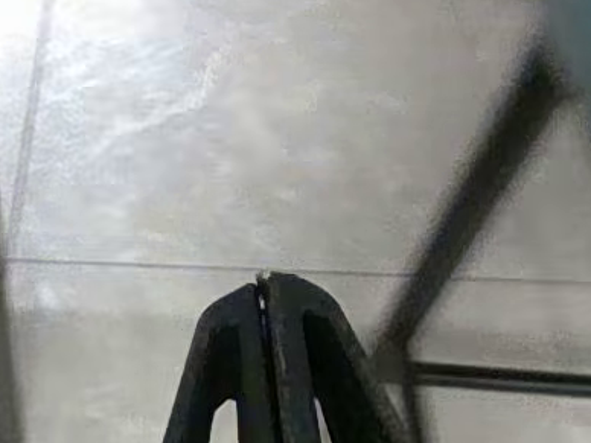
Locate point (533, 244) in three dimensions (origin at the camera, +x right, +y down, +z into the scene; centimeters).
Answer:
(27.7, 3.0, 120.6)

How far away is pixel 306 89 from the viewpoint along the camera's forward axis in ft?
4.46

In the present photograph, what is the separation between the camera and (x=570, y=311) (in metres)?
1.14

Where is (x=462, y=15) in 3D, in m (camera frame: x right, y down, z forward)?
(0.239, -0.298, 1.537)

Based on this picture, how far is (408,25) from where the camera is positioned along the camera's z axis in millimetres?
1504

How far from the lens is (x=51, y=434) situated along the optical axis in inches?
35.46

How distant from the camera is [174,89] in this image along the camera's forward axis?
4.329ft

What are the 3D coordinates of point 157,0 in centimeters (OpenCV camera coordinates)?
(-20.5, -31.7, 146.1)

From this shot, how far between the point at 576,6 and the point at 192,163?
31.84 inches

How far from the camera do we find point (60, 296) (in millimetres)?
1029

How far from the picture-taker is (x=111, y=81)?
1.31 meters

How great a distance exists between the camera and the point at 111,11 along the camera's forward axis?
4.682 ft

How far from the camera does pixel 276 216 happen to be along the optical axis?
3.834 feet
